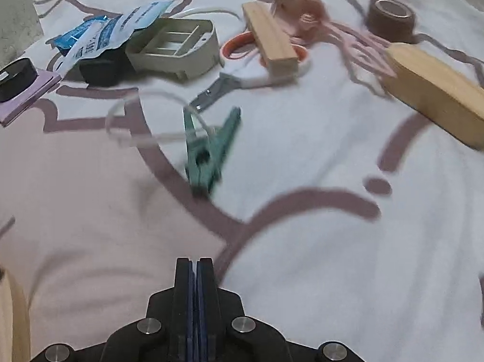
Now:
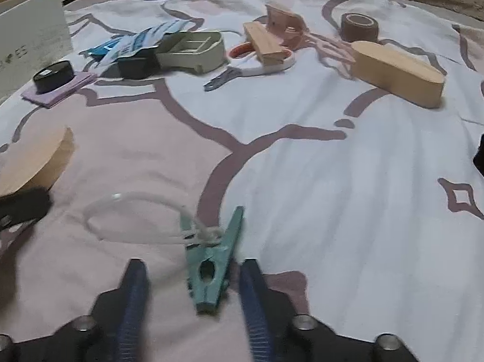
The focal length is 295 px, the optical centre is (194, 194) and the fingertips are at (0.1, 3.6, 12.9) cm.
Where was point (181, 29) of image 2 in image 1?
[162, 13]
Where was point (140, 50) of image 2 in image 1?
[106, 50]
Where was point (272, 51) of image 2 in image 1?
[283, 55]
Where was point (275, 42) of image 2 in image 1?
[284, 33]
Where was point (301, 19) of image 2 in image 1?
[320, 5]
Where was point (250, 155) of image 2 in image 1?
[249, 238]
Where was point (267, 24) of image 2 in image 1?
[274, 5]
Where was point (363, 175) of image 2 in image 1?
[396, 284]
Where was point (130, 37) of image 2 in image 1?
[98, 25]
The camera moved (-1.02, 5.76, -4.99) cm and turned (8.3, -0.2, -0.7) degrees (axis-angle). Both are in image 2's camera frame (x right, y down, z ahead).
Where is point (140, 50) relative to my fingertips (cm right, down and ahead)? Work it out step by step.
In image 1: (106, 50)
Lens distortion: large, but it has little effect on this depth
With the camera's turn undone = (106, 50) rotated by (-8.3, 0.2, 0.7) degrees = (113, 99)
Shift in y = 99 - 50 = 49 px
Pixels from centre = 99 - 194 = -95 px
Depth = (focal length * move down - pixels from centre * move ahead) / shift = (295 * 5.76 - (-95) * (-4.99)) / 49 = (1699.2 - 474.05) / 49 = 1225.15 / 49 = 25.0 cm
Right of the camera ≈ -5.1 cm
Down from the camera ≈ -13.5 cm
From the fingertips = (right, down, depth) - fingertips = (-5.1, -13.5, 25.0) - (0.1, 3.6, 12.9) = (-5.2, -17.1, 12.1) cm
If I closed now, would that point be between the fingertips? no
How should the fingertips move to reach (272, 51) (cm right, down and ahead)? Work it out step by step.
In image 1: (283, 55)
Lens distortion: too large to triangulate
Depth by eye ≈ 20.9 cm
Right of the camera ≈ 6.3 cm
Down from the camera ≈ -11.4 cm
From the fingertips = (right, down, depth) - fingertips = (6.3, -11.4, 20.9) - (0.1, 3.6, 12.9) = (6.2, -15.0, 8.0) cm
If I closed now, would that point be between the fingertips? no
